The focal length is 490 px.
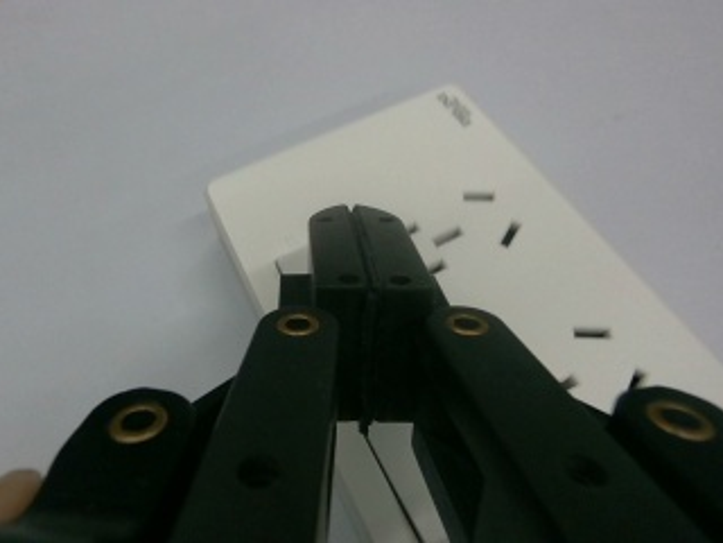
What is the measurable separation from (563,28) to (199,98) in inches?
6.04

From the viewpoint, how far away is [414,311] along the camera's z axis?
0.084m

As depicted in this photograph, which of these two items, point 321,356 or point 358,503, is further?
point 358,503

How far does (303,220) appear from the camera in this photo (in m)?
0.137

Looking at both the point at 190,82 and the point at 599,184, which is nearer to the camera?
the point at 599,184

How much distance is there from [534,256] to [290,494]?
10.1cm

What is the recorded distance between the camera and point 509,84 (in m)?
0.195

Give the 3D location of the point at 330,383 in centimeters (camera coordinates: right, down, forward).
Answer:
(-0.4, 1.5, 6.5)

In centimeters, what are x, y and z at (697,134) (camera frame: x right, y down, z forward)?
(11.6, -4.8, 18.2)

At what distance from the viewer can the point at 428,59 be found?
20.3cm

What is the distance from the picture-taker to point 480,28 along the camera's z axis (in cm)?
21.3

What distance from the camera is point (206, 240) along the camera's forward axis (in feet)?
0.526

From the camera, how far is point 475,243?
0.133m

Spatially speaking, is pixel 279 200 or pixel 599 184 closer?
pixel 279 200

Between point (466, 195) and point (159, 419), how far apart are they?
0.348 ft

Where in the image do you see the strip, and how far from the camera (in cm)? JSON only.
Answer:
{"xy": [541, 259], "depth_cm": 13.1}

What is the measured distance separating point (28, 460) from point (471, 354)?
125mm

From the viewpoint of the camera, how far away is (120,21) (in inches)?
8.73
